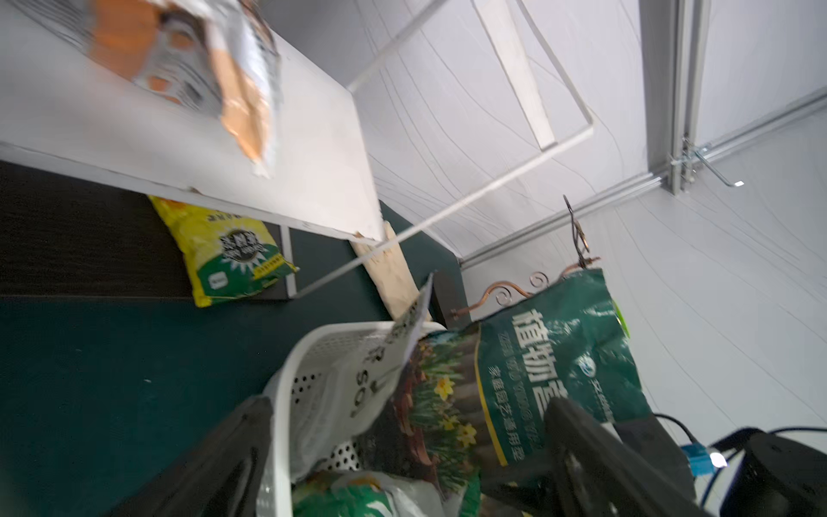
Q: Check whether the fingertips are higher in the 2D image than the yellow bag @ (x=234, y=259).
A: no
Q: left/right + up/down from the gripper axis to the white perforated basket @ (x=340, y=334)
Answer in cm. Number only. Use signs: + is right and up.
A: (-7.6, -13.4)
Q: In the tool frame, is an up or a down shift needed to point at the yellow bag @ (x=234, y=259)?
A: down
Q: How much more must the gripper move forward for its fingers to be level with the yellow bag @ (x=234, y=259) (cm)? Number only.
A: 19.8
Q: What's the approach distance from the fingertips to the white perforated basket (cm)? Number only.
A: 18.4
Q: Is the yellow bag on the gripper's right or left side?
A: left
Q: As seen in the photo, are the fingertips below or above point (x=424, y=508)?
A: above
